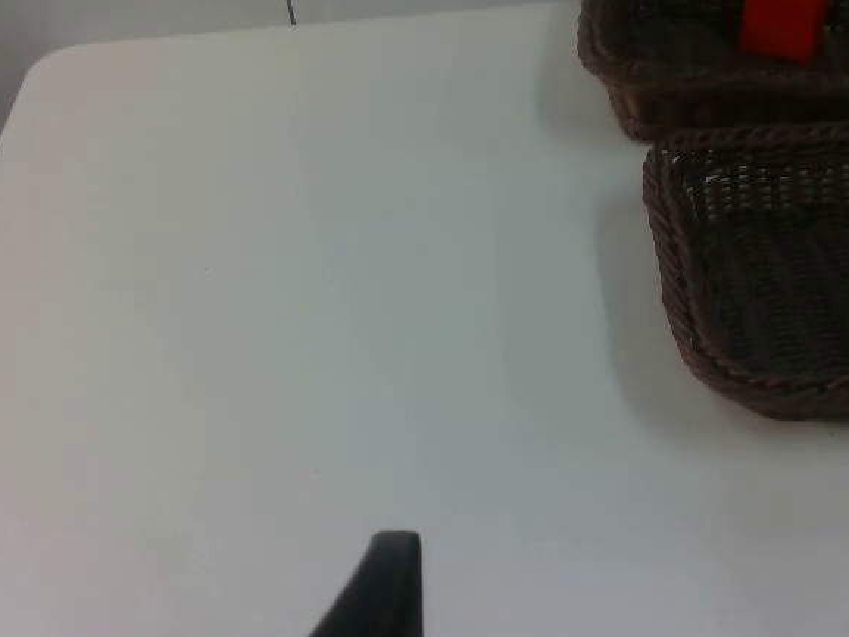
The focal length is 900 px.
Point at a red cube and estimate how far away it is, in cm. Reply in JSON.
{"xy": [782, 9], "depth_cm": 61.4}
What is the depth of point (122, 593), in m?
0.43
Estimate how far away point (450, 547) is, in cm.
43.4
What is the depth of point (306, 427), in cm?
48.4
